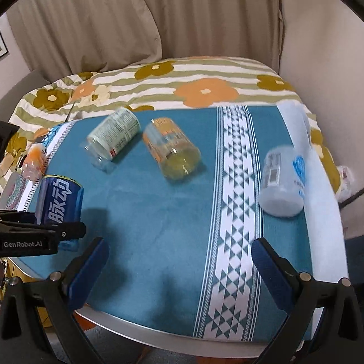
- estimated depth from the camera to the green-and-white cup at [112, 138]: 264 mm
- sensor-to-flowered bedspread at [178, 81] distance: 796 mm
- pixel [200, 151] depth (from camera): 282 mm
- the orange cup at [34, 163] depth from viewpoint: 284 mm
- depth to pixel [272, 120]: 309 mm
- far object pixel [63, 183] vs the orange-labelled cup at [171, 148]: The orange-labelled cup at [171, 148]
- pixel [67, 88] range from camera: 1052 mm
